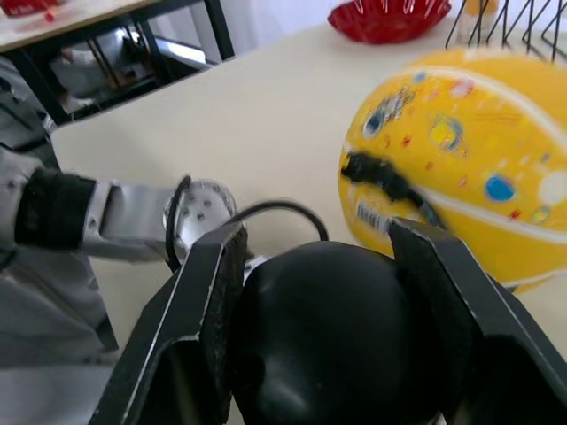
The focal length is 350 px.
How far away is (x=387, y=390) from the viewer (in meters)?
0.063

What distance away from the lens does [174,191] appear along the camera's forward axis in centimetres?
26.5

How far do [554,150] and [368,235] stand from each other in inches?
4.22

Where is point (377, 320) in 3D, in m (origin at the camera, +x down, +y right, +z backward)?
(0.022, 0.019, -0.069)

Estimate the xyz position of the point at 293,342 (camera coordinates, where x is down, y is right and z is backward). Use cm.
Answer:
(2.6, 0.2, -6.7)

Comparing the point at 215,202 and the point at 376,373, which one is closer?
the point at 376,373

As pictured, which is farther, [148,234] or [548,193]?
[148,234]

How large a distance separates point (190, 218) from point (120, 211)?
5.6 cm

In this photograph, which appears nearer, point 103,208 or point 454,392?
point 454,392

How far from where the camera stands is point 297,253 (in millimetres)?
85

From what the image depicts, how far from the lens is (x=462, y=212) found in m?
0.188

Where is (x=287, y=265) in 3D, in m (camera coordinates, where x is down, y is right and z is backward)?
(0.013, 0.001, -0.082)

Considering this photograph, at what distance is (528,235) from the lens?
0.185m

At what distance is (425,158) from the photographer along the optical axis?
19.1 cm

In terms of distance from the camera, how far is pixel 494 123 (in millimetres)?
177

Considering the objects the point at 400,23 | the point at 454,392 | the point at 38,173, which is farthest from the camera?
the point at 400,23

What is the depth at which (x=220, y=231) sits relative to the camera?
0.284ft

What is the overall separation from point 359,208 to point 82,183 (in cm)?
20.1

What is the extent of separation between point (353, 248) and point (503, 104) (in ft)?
0.485

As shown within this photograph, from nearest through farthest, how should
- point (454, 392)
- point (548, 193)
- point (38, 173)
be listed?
point (454, 392)
point (548, 193)
point (38, 173)

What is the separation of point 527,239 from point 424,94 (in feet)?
0.322

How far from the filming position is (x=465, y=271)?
6.5 cm

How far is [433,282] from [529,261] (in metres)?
0.164
